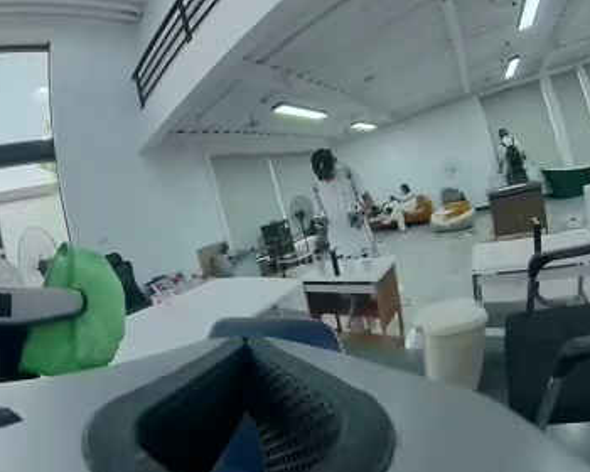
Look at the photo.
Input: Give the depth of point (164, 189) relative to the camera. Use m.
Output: 3.499 meters, roughly.
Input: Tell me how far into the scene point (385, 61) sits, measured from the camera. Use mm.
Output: I'd estimate 3119 millimeters.
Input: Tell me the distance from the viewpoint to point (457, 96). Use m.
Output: Depth: 4.935 meters.
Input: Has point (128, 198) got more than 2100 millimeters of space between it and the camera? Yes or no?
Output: Yes
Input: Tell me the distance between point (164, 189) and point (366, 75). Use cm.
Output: Around 356.0 centimeters, point to point.
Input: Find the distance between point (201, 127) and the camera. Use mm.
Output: Close to 3738 millimeters.
